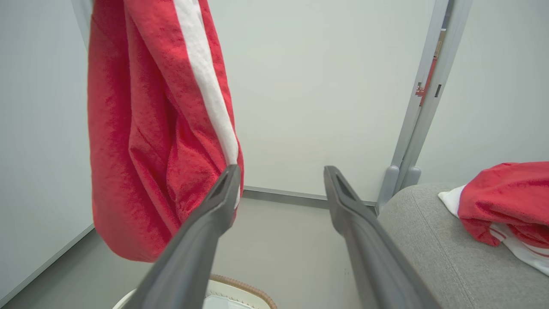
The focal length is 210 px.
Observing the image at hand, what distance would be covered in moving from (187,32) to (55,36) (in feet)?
2.16

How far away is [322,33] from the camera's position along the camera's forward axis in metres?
0.57

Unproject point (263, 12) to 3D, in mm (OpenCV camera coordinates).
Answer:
(-28, -389, 572)

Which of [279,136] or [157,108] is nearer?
[157,108]

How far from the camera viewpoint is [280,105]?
0.68 m

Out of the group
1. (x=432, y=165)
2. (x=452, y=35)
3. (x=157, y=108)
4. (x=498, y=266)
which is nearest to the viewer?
(x=157, y=108)

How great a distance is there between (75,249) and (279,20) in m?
0.97

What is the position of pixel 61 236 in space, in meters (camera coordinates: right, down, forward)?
(-0.604, 0.234, 0.568)

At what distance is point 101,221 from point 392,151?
72.7 cm

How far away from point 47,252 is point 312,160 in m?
0.82

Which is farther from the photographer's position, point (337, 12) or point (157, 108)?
point (337, 12)

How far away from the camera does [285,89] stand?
0.66 metres

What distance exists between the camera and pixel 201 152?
174 mm

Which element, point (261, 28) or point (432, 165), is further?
point (432, 165)

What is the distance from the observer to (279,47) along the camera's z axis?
60.6 centimetres

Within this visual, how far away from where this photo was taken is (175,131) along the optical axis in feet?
0.58

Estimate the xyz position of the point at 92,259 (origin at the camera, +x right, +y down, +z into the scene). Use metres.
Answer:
(-0.574, 0.334, 0.641)

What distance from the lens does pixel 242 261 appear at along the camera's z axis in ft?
2.11

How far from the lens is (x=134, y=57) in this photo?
145 mm

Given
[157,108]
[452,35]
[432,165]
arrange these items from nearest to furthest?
1. [157,108]
2. [452,35]
3. [432,165]

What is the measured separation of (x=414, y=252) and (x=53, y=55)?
90.5cm

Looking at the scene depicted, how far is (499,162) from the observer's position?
61.6 centimetres

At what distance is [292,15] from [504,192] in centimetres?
58.1
